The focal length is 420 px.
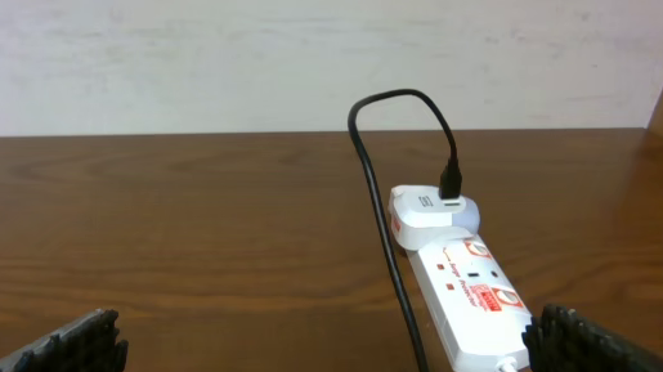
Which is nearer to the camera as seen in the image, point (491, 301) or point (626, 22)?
point (491, 301)

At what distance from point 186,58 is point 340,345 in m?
0.434

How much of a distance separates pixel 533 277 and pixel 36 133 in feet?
2.126

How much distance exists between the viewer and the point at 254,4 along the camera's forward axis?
1.737 feet

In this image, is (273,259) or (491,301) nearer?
(491,301)

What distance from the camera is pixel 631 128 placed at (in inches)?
25.98

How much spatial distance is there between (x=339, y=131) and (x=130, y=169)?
0.941 ft

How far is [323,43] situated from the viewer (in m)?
0.562

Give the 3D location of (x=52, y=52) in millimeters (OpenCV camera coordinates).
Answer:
(-361, -173, 526)

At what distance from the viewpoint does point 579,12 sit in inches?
22.49

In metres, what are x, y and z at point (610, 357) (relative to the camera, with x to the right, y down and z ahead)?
(0.047, 0.029, 0.071)

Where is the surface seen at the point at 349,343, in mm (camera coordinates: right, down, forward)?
(12, 110, 289)

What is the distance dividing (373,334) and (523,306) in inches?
4.19

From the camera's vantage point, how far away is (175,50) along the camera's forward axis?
54.6cm

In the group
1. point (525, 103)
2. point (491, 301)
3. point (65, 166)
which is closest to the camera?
point (491, 301)

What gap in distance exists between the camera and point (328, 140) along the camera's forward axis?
586 mm

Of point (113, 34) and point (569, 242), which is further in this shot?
point (113, 34)

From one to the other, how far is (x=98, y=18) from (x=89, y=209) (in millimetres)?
252

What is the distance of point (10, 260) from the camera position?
0.358m

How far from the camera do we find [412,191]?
1.290ft

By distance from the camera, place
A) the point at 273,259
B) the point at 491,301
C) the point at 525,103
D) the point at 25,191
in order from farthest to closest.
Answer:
the point at 525,103 > the point at 25,191 > the point at 273,259 > the point at 491,301

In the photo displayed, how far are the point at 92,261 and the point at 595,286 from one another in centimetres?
43.1

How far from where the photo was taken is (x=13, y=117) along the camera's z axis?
561 millimetres
